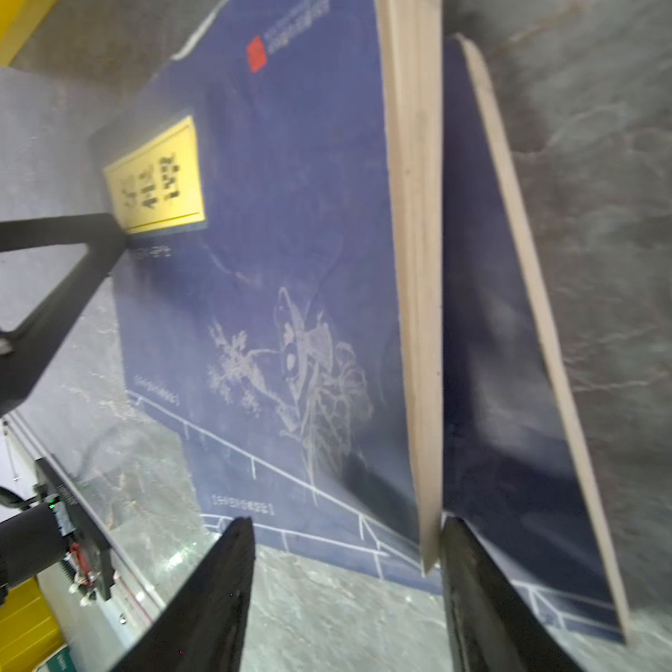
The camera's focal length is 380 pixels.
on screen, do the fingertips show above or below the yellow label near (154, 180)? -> In the picture, the fingertips are below the yellow label near (154, 180).
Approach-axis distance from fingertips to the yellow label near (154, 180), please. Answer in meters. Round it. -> 0.09 meters from the fingertips.
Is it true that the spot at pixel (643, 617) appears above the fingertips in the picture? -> No.
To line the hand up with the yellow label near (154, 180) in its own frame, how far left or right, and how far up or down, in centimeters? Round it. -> Move the gripper 7 centimeters to the left and 7 centimeters up.
